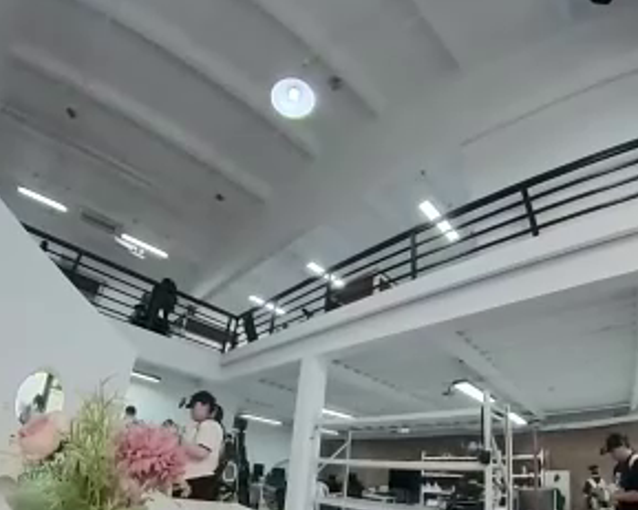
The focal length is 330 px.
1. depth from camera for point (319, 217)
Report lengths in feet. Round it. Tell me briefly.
Roughly 19 feet.
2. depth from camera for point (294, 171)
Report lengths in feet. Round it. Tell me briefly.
Roughly 21 feet.
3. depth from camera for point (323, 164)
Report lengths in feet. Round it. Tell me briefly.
Roughly 20 feet.
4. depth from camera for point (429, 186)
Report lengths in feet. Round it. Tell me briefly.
Roughly 19 feet.
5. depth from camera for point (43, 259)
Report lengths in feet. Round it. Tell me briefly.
Roughly 10 feet.
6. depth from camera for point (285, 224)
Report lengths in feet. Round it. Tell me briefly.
Roughly 20 feet.
